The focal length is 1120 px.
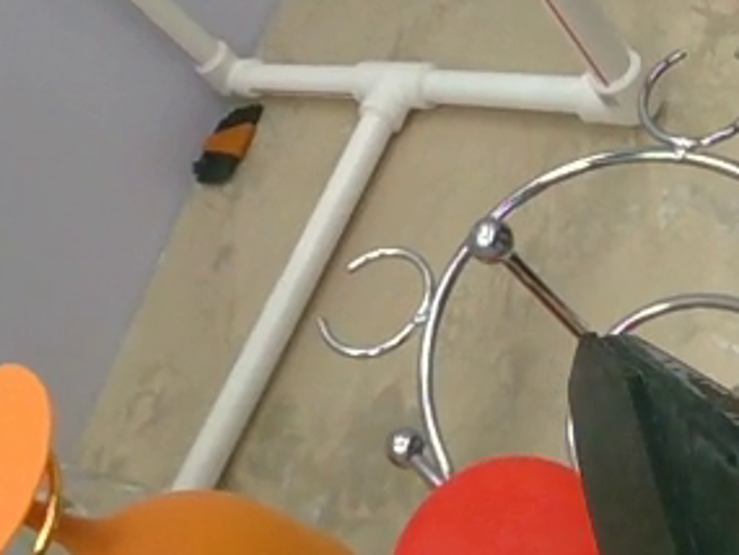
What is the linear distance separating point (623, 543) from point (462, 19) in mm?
749

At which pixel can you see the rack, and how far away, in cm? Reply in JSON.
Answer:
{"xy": [646, 237], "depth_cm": 66.8}

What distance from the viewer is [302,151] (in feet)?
2.860

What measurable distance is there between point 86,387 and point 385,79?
325mm

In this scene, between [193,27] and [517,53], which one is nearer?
[517,53]

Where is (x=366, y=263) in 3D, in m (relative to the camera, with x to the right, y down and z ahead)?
(-0.003, -0.011, 0.760)

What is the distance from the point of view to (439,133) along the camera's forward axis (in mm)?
800

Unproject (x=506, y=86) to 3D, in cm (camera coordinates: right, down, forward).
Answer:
(9.1, -12.9, 74.7)

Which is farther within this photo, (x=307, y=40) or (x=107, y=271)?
(x=307, y=40)

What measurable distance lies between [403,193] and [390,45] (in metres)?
0.150

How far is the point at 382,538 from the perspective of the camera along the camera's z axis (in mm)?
667

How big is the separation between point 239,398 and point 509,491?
1.410 ft

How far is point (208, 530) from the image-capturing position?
0.398m

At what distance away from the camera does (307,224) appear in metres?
0.787

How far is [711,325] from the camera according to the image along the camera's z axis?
24.44 inches

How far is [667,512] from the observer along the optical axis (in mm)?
118

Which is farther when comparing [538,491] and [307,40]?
[307,40]

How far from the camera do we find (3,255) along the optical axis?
2.592ft
